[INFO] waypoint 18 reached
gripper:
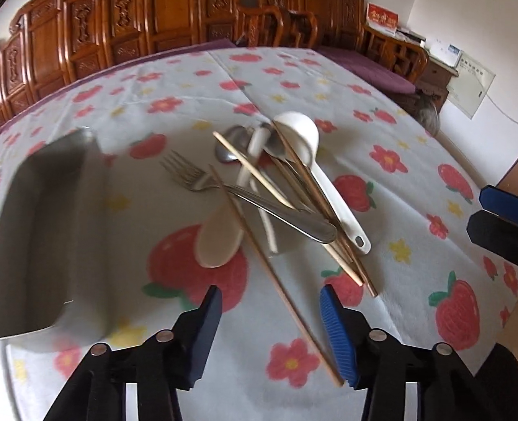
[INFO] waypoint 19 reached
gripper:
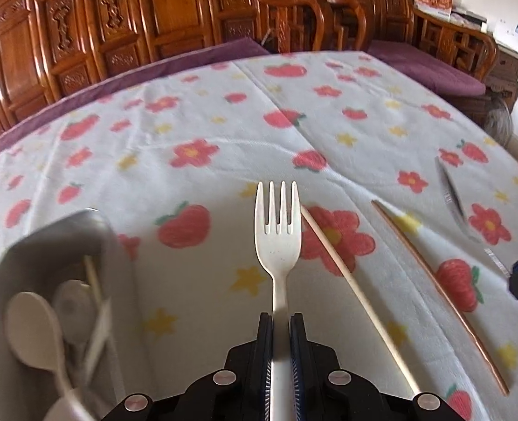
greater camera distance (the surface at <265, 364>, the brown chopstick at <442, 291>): The brown chopstick at <442, 291>
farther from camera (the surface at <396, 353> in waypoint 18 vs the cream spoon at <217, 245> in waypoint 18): The cream spoon at <217, 245> in waypoint 18
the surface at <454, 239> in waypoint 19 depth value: 21.7 cm
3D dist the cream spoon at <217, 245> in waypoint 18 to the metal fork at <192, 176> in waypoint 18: 8.9 cm
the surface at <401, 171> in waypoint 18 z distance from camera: 26.1 cm
